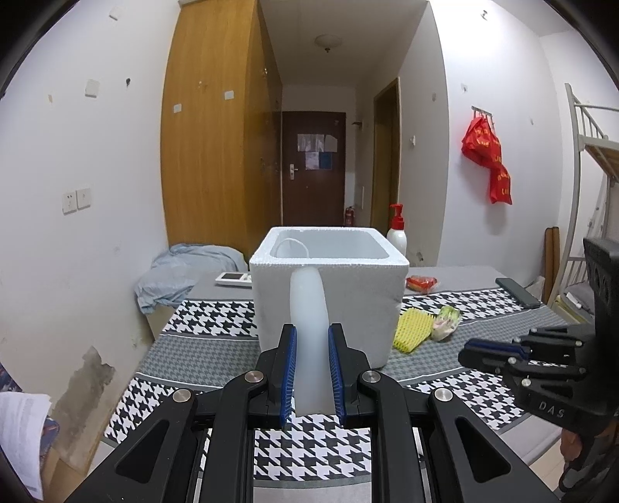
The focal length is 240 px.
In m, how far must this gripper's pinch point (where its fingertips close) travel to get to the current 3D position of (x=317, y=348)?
0.020

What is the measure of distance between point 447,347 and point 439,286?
23.8 cm

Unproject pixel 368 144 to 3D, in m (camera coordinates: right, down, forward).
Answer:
(0.767, -1.677, 2.819)

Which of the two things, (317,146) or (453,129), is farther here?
(317,146)

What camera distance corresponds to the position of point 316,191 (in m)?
3.801

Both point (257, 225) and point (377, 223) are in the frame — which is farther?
point (377, 223)

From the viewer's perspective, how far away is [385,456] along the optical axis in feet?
0.136

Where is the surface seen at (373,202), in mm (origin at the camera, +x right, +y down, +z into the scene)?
(782, -832, 2828)

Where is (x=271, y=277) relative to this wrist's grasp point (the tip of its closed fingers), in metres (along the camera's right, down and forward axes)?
(-0.043, -0.026, 0.122)

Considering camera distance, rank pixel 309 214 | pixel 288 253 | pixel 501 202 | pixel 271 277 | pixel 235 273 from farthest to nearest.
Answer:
pixel 309 214, pixel 501 202, pixel 235 273, pixel 288 253, pixel 271 277

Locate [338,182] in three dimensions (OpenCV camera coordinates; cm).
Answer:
(44.8, -143.2, 375.7)

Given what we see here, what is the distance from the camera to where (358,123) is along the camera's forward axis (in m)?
3.020

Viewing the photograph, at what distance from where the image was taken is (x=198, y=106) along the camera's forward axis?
110.8 cm

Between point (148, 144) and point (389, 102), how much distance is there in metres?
2.476

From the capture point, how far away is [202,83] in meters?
1.041

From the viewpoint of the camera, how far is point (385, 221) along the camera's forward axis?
2.890 m

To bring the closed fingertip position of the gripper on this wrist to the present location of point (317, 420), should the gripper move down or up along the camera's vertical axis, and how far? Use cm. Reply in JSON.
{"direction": "down", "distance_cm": 14.0}

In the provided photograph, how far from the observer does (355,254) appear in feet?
1.320

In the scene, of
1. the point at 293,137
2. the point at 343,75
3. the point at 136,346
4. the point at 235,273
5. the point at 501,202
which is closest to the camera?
the point at 235,273

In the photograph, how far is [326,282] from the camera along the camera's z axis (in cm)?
25.4

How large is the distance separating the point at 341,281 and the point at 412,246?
5.873ft

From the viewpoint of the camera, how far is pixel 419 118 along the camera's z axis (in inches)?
57.55

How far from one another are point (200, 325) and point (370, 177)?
2.959 meters

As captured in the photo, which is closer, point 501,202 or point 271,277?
point 271,277

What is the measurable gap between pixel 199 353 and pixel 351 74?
3.833m

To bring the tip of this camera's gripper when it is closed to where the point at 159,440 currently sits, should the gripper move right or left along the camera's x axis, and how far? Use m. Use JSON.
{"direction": "left", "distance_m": 0.043}

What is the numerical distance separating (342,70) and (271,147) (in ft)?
5.524
